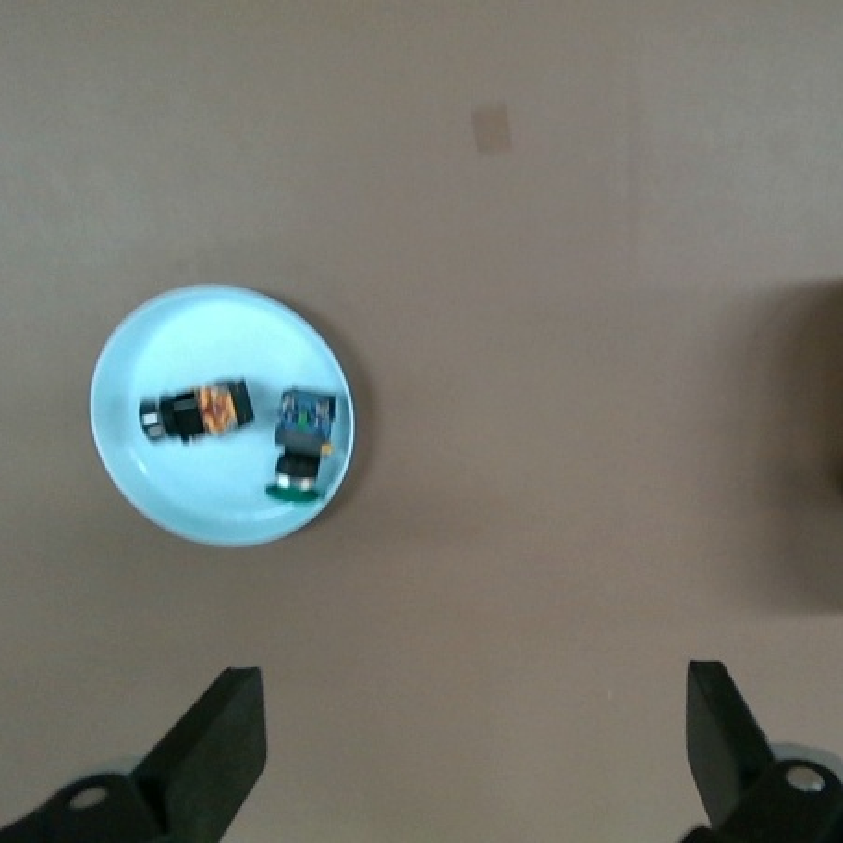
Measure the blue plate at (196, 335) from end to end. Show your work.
Actual size ≈ 18.5 cm
Edge pixels: (91, 415), (352, 415)
Size in the image = 352 − 91 = 261 px
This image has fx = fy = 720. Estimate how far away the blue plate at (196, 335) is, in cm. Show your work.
Distance = focal length × actual size ÷ size in the image = 720 × 18.5 ÷ 261 = 51.0 cm
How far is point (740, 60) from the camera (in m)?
0.474
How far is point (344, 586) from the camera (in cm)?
54.9
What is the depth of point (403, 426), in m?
0.524
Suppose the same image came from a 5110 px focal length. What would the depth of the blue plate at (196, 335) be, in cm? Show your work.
Distance = focal length × actual size ÷ size in the image = 5110 × 18.5 ÷ 261 = 362.2 cm
